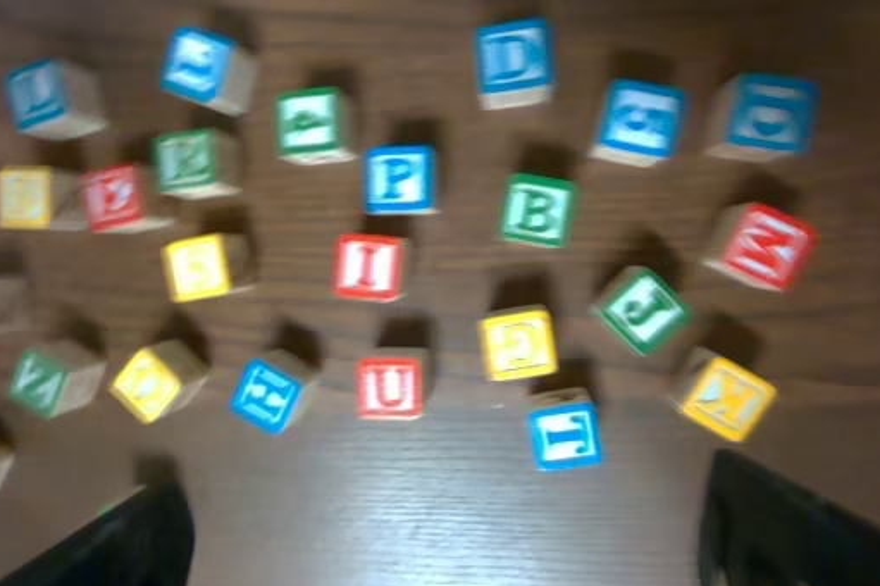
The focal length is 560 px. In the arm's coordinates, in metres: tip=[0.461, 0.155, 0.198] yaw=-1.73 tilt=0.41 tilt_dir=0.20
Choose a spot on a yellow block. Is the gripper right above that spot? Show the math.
Yellow block: at (517, 335)
Going straight down, the gripper lands at: (487, 364)
Offset right in the picture ~ 0.014 m
Offset up in the picture ~ 0.013 m
Picture right, in the arm's axes = (cos(yaw), sin(yaw)) = (cos(-1.73), sin(-1.73)) = (-0.159, -0.987)
Picture up, in the arm's axes = (-sin(yaw), cos(yaw)) = (0.987, -0.159)
Move = offset right * picture right + offset up * picture up = 0.014 * (-0.159, -0.987) + 0.013 * (0.987, -0.159) = (0.011, -0.016) m
New position = tip + move = (0.461, 0.155) + (0.011, -0.016) = (0.472, 0.139) m
Length of the move = sqrt(0.011**2 + (-0.016)**2) = 0.019 m
Lined up (within 0.02 m)? 0.019 < 0.02, so yes
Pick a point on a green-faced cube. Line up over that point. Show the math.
Green-faced cube: at (639, 307)
Going straight down, the gripper lands at: (487, 364)
Offset right in the picture ~ 0.069 m
Offset up in the picture ~ 0.027 m
Picture right, in the arm's axes = (cos(yaw), sin(yaw)) = (cos(-1.73), sin(-1.73)) = (-0.159, -0.987)
Picture up, in the arm's axes = (-sin(yaw), cos(yaw)) = (0.987, -0.159)
Move = offset right * picture right + offset up * picture up = 0.069 * (-0.159, -0.987) + 0.027 * (0.987, -0.159) = (0.016, -0.072) m
New position = tip + move = (0.461, 0.155) + (0.016, -0.072) = (0.477, 0.083) m
Length of the move = sqrt(0.016**2 + (-0.072)**2) = 0.074 m
Lined up before the move (within 0.02 m)? 0.074 >= 0.02, so no
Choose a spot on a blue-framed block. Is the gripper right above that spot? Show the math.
Blue-framed block: at (398, 166)
Going straight down, the gripper lands at: (487, 364)
Offset right in the picture ~ -0.042 m
Offset up in the picture ~ 0.093 m
Picture right, in the arm's axes = (cos(yaw), sin(yaw)) = (cos(-1.73), sin(-1.73)) = (-0.159, -0.987)
Picture up, in the arm's axes = (-sin(yaw), cos(yaw)) = (0.987, -0.159)
Move = offset right * picture right + offset up * picture up = -0.042 * (-0.159, -0.987) + 0.093 * (0.987, -0.159) = (0.098, 0.027) m
New position = tip + move = (0.461, 0.155) + (0.098, 0.027) = (0.559, 0.182) m
Length of the move = sqrt(0.098**2 + 0.027**2) = 0.102 m
Lined up (within 0.02 m)? 0.102 >= 0.02, so no
